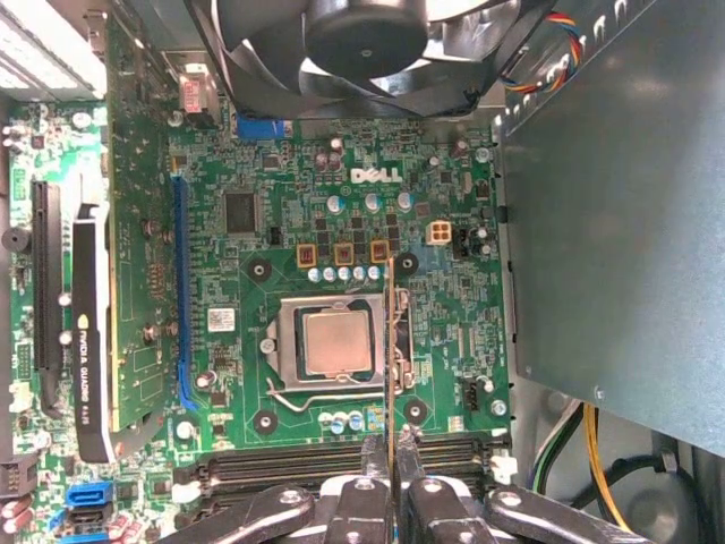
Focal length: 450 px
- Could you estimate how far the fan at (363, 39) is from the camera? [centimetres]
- 12.8 cm.
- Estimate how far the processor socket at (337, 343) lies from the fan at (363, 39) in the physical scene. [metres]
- 0.137 m.
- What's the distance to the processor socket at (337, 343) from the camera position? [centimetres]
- 22.0 cm.
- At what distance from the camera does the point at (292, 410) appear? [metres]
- 0.222 m.
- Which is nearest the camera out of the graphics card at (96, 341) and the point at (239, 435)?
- The graphics card at (96, 341).
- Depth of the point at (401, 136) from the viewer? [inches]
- 9.2 in.
